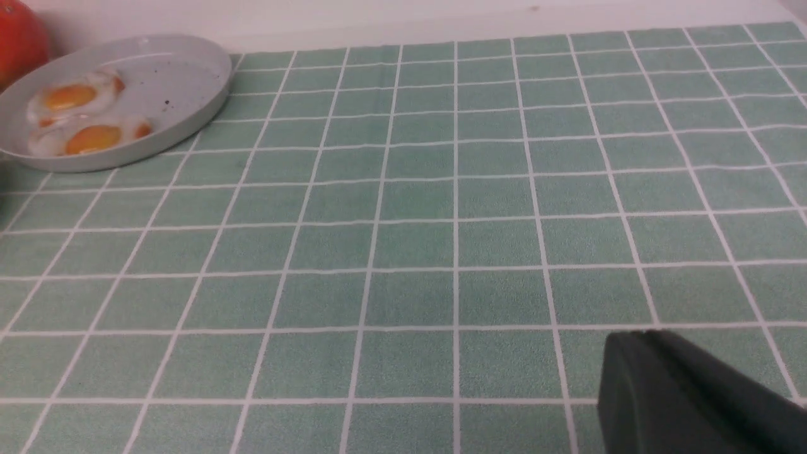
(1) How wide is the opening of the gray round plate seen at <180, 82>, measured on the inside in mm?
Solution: 179
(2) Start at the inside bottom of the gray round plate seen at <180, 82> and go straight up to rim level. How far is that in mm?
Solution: 17
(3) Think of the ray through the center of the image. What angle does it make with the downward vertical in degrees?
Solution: 48
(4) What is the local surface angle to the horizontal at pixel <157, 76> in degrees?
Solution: 2
